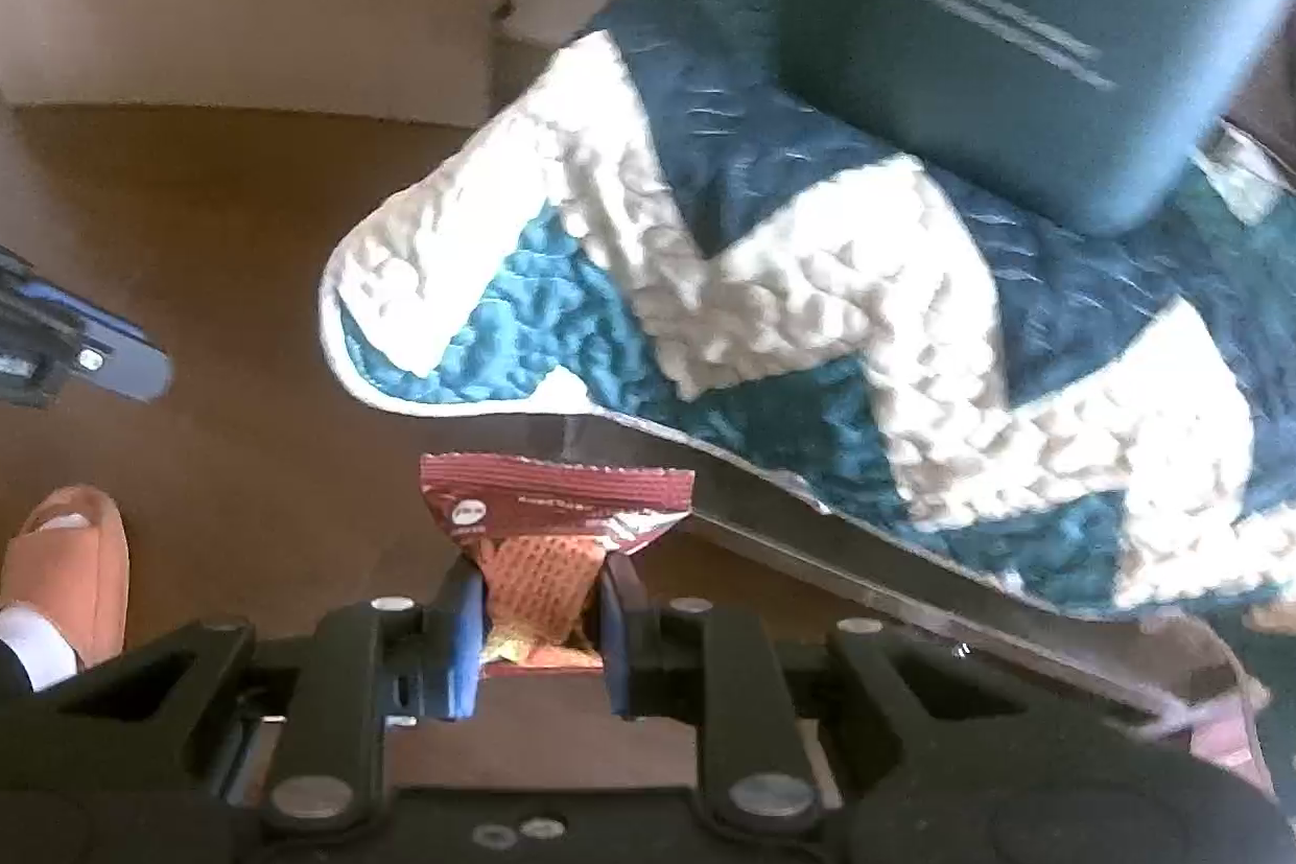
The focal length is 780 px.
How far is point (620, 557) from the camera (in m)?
0.127
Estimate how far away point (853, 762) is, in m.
0.073
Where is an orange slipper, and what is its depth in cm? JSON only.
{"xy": [70, 577], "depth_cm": 49.9}
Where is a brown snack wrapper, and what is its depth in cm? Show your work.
Position in the image: (540, 530)
Endpoints: (540, 667), (557, 464)
Apparent size = sqrt((557 - 540)**2 + (667 - 464)**2) = 204 px
Physical size ~ 3.5 cm
Distance from the camera = focal length * physical size / apparent size = 780 * 3.5 / 204 = 13.4 cm
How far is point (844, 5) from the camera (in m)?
0.250
